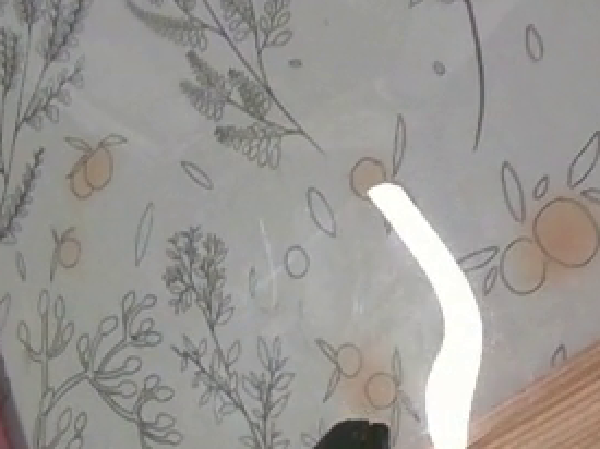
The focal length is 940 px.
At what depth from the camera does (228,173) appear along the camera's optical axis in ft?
0.67

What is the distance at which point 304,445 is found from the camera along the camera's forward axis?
18.8 centimetres

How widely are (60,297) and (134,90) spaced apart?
0.05 metres

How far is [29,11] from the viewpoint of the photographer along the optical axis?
24.9 cm

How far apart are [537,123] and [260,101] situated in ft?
0.21

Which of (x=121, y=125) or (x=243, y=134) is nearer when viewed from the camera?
(x=243, y=134)

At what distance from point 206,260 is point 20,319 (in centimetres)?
5.6

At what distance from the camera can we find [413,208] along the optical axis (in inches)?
7.00

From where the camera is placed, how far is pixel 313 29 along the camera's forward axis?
0.20 meters

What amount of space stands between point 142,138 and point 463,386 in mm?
96

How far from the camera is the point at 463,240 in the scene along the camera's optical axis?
0.17 m

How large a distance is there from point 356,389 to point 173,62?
0.09 m

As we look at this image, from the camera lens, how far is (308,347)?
189 millimetres

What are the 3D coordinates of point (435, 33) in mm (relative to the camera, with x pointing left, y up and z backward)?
(-26, 37, -178)

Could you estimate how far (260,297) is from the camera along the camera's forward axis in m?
0.20

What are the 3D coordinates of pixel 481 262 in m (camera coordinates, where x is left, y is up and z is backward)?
(-0.033, -0.007, -0.169)

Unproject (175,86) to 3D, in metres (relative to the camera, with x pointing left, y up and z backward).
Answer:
(0.027, 0.031, -0.217)

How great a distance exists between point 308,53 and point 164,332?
0.07 metres

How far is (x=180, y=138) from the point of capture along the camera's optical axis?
21.5 centimetres
